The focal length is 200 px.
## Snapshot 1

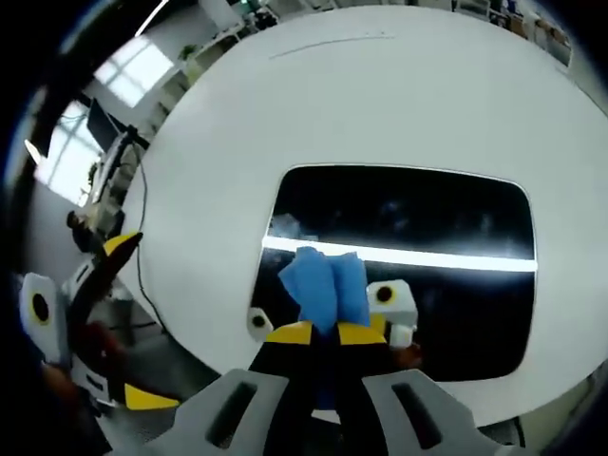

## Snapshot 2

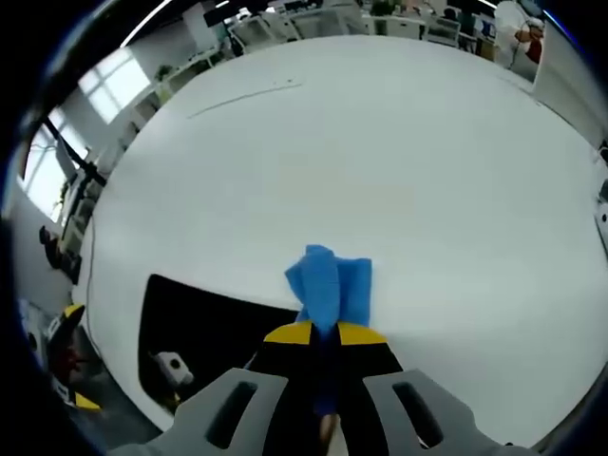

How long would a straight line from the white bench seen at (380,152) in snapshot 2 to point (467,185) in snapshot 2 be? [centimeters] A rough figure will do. Approximately 10 centimetres
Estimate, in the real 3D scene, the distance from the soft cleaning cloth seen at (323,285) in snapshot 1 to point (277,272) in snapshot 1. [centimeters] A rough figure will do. Approximately 6 centimetres
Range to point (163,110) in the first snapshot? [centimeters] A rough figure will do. Approximately 274 centimetres
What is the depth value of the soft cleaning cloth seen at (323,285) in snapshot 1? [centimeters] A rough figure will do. Approximately 11 centimetres
